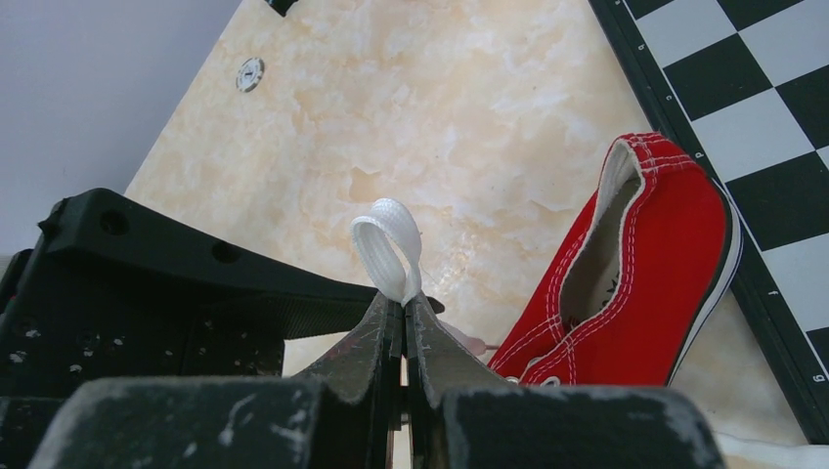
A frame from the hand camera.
Question: What move, in centimeters along the camera axes (x right, y down, z forward), would bring the gripper's fingertips exactly to the white shoelace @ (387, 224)?
Answer: -0.3, -2.4, -4.4

Question: Tell me where the red canvas shoe is, measured from the fingertips: x, y, z in centimeters, camera axes x right, y down, z forward.
Answer: 9.0, -0.5, 1.2

